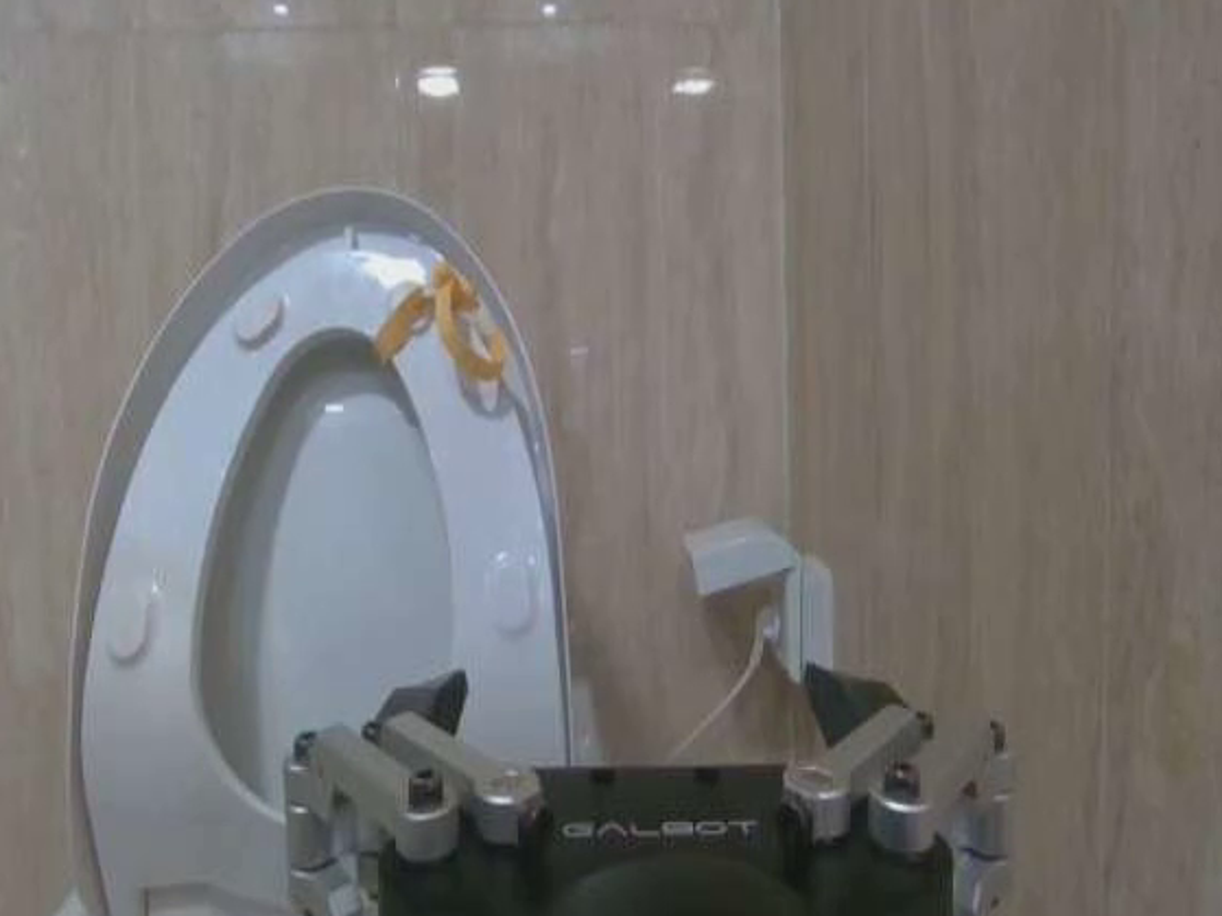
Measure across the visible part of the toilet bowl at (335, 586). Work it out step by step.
Physical size ≈ 37.8 cm
Edge pixels: (78, 594), (561, 580)
Size in the image = √((561 − 78)² + (594 − 580)²) = 483 px
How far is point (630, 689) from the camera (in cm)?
93.2
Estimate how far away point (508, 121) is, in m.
0.880
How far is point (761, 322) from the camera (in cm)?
92.5
